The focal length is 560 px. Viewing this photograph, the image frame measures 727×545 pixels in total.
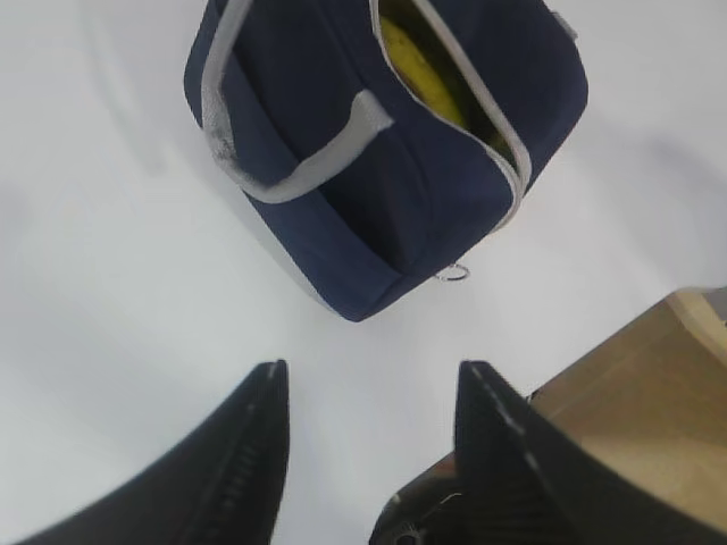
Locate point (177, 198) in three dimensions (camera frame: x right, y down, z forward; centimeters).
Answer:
(-15.1, -4.5, 45.5)

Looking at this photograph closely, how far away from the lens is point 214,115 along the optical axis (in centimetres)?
33.4

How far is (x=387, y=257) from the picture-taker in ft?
1.06

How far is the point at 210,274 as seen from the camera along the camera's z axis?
0.44 meters

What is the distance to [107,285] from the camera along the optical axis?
0.42 meters

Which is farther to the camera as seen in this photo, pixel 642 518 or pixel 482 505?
pixel 482 505

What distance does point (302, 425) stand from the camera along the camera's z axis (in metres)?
0.41

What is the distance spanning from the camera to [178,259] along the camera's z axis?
1.438 ft

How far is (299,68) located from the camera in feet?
0.95

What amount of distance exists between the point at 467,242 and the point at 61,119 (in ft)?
1.16

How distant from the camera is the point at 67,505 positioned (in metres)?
0.37

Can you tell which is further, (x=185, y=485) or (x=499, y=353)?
(x=499, y=353)

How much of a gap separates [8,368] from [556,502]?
0.42m

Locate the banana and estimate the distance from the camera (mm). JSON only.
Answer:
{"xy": [424, 70], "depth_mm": 327}

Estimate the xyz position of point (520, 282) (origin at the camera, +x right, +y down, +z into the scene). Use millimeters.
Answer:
(137, 25, 488)

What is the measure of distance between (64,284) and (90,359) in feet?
0.20

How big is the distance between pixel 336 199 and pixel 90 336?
0.718 feet

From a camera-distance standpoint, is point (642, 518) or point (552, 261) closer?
point (642, 518)
